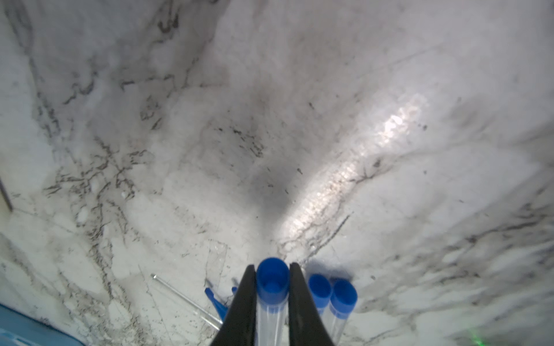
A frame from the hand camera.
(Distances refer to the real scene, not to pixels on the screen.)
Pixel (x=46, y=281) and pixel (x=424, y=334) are 14 inches apart.
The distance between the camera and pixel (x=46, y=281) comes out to 8 inches.
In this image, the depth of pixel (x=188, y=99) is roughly 3 inches.
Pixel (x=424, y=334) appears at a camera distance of 6 inches.
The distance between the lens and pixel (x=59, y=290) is 8 inches.
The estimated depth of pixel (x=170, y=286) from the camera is 7 inches.
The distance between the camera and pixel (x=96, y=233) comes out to 6 inches.
